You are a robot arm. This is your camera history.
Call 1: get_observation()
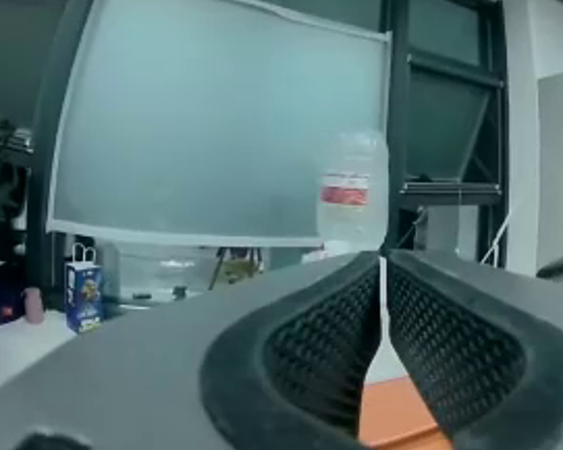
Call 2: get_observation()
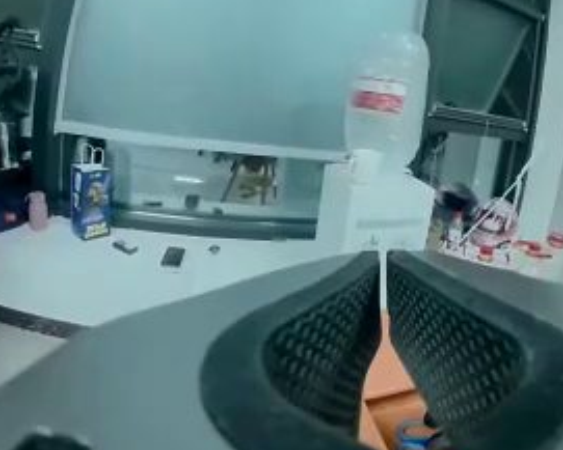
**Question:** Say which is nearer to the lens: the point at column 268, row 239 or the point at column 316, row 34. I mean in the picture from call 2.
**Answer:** From the camera's viewpoint, the closer of the point at column 268, row 239 and the point at column 316, row 34 is the point at column 316, row 34.

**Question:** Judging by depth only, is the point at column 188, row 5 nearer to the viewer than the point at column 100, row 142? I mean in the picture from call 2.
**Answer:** Yes.

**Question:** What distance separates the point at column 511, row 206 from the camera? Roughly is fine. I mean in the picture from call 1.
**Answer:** The z-distance from the camera to the point at column 511, row 206 is 6 feet.

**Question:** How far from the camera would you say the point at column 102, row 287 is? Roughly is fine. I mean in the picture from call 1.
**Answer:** The point at column 102, row 287 has a depth from the camera of 5 feet.

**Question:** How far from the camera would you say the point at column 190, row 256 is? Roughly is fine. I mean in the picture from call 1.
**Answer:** Measured from the camera, the point at column 190, row 256 is 6 feet away.

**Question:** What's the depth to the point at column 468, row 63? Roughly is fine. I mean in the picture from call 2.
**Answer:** The image puts the point at column 468, row 63 at a depth of 5 feet.

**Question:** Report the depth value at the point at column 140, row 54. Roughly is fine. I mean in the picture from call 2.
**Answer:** Along the camera's viewing axis, the point at column 140, row 54 is 4 feet out.

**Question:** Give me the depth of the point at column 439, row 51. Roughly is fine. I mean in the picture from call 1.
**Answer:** The z-distance from the camera to the point at column 439, row 51 is 6 feet.

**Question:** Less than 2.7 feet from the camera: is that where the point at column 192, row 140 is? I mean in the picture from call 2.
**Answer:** No.

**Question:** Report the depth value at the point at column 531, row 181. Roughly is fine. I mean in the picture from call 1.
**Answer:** Measured from the camera, the point at column 531, row 181 is 5 feet away.

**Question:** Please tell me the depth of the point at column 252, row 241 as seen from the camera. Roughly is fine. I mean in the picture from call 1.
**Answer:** The point at column 252, row 241 lies at roughly 5 feet from the camera.

